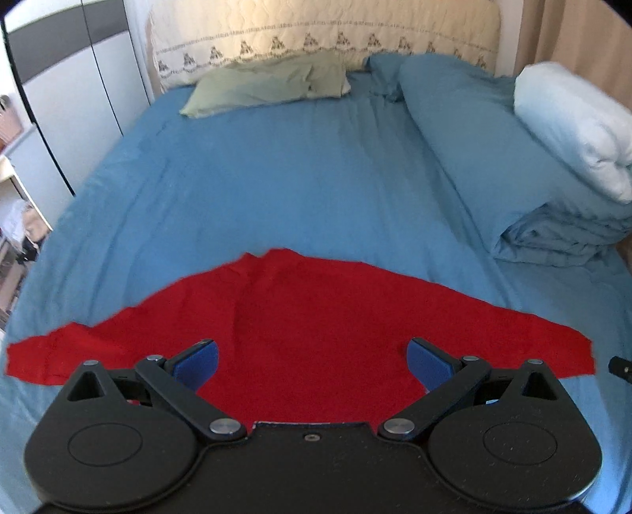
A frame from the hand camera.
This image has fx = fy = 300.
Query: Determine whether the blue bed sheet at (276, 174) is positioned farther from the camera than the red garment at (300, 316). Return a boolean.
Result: True
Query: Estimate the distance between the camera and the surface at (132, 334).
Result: 17.1 inches.
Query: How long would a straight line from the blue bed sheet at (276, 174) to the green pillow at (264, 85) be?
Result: 21.4 inches.
